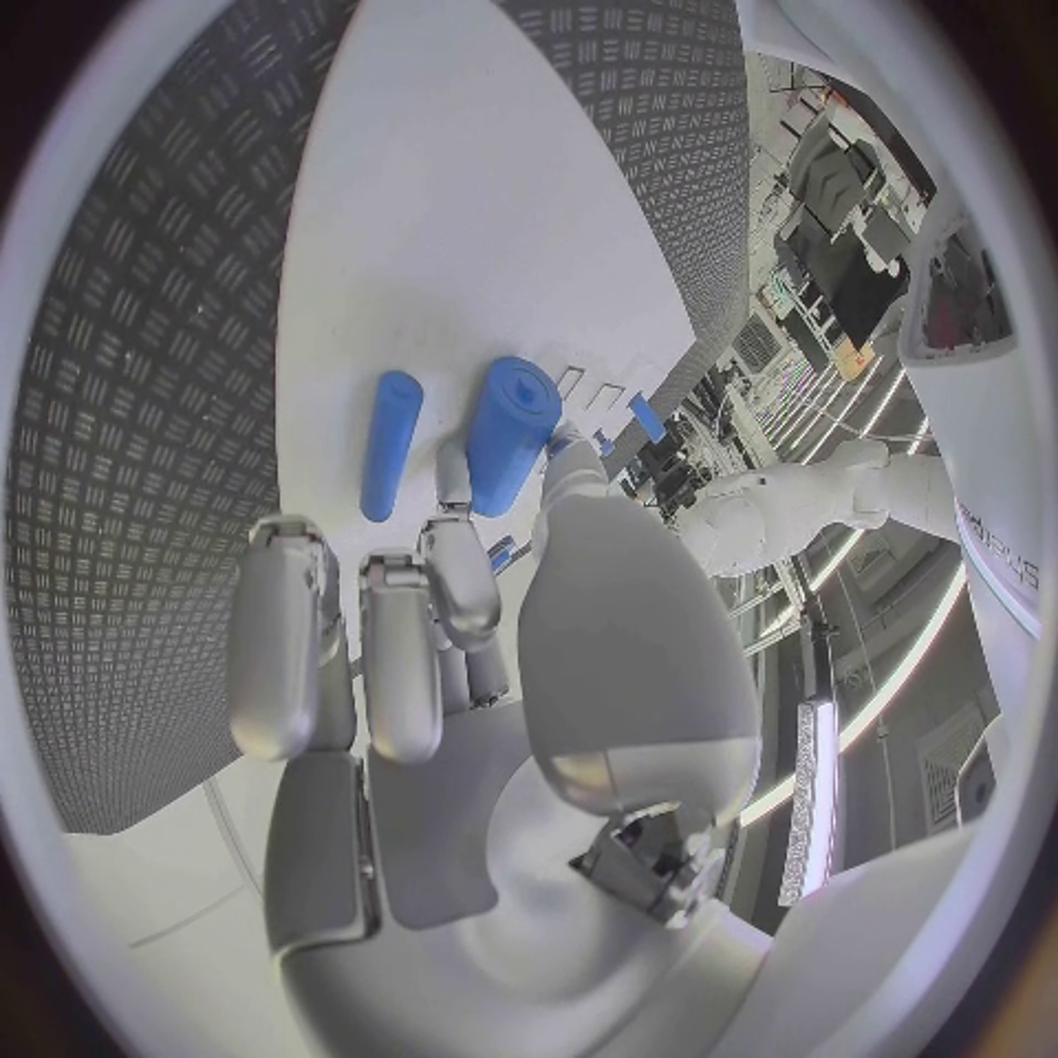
the thin blue peg located at x=391, y=441 overall length: 5.0 cm
